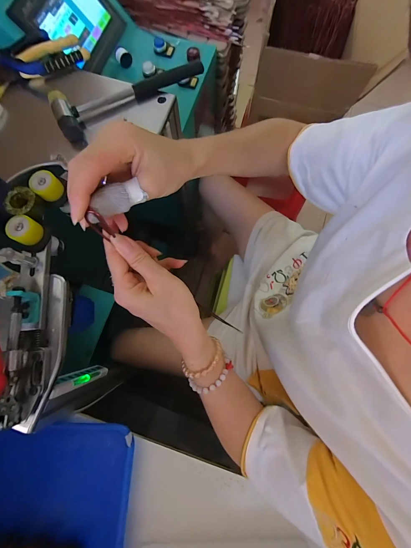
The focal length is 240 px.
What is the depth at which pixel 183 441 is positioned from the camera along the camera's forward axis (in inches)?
29.75

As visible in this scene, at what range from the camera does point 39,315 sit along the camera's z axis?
32.0 centimetres

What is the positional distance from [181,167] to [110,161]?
2.82 inches

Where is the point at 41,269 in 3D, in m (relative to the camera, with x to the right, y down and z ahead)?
(-0.235, -0.007, 0.348)

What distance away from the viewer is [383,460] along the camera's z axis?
172 millimetres

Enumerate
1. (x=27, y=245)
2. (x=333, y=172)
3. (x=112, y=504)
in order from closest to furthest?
1. (x=333, y=172)
2. (x=27, y=245)
3. (x=112, y=504)

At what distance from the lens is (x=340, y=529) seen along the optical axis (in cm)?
19.7

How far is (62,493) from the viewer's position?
1.466 feet

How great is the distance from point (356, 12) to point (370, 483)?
3.154 ft

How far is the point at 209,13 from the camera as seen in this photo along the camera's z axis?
0.601m

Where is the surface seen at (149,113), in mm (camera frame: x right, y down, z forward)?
(-96, -278, 420)

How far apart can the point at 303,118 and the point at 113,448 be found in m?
0.904

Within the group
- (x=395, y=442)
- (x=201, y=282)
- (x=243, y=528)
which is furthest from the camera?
(x=201, y=282)

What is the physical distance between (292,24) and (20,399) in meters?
0.985

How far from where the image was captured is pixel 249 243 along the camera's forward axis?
0.646 meters

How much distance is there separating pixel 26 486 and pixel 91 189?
1.861 ft

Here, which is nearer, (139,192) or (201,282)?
(139,192)

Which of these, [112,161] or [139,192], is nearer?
[112,161]

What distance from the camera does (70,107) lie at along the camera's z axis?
39.0cm

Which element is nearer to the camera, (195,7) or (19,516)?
(19,516)

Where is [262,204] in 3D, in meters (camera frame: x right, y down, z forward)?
(0.151, -0.184, 0.645)

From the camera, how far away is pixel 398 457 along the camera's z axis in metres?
0.165

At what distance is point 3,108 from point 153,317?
1.628 ft
